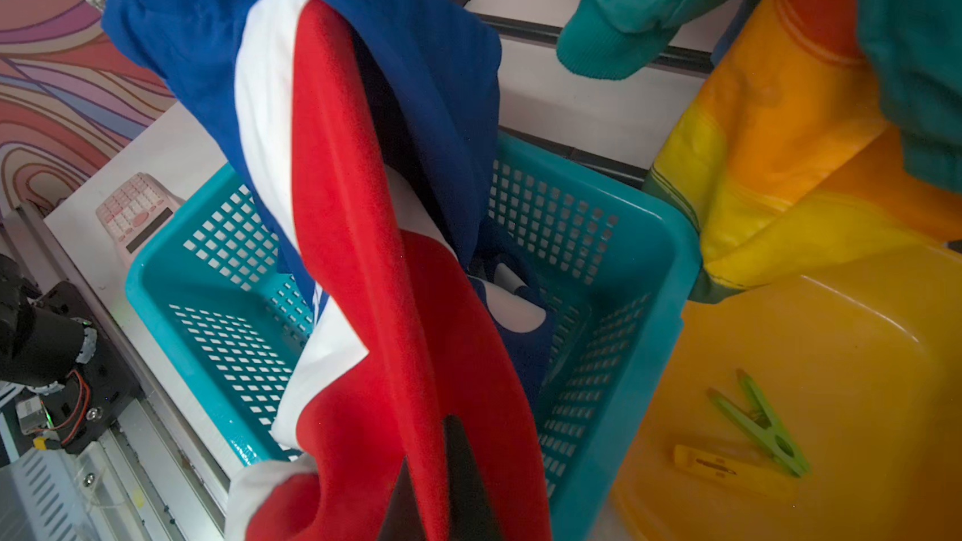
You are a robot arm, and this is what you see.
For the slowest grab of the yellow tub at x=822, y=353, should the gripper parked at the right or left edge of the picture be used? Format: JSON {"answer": "left"}
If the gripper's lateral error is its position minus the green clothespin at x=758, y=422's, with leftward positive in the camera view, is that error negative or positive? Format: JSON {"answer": "positive"}
